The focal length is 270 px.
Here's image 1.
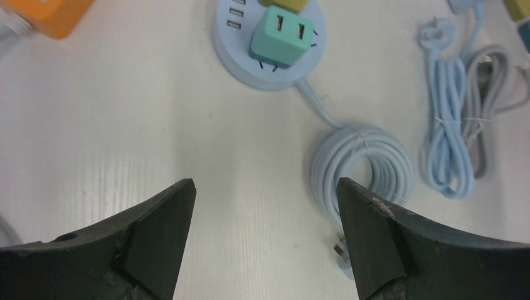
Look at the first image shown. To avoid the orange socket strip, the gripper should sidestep right.
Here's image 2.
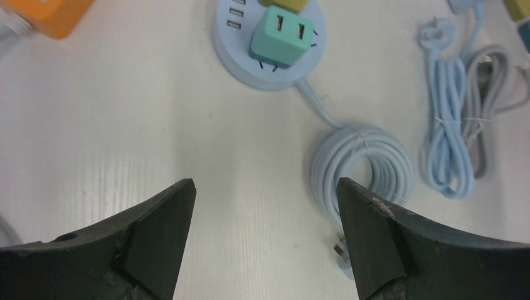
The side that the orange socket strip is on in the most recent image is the left.
